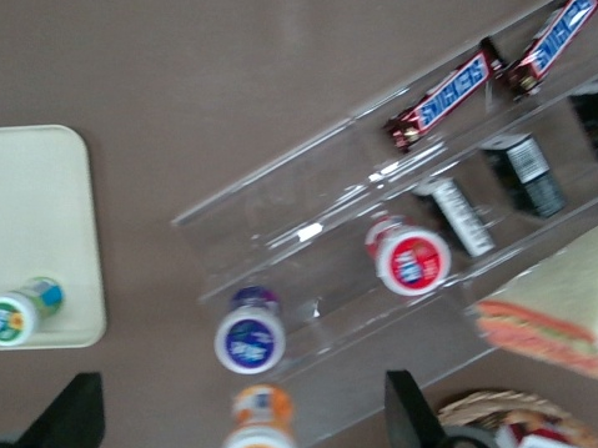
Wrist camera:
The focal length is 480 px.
### Say the depth of the surface at <316, 106>. Tell me briefly.
Roughly 21.0 inches.

### Please report the distance between the lens and the surface at <592, 220>. Tell me briefly.
That's 16.5 inches.

### How far off is the surface at <537, 413> from the surface at <275, 231>? Tell me briefly.
Approximately 13.8 inches.

### Tell me how far into the scene the surface at <537, 413> sits, measured from the camera. Tell me briefly.
Looks like 21.2 inches.

### What's the depth of the surface at <420, 20> in this frame? Tell me briefly.
It's 20.5 inches away.

### From the camera, how far is the surface at <132, 9>? Tell me briefly.
Roughly 20.1 inches from the viewpoint.

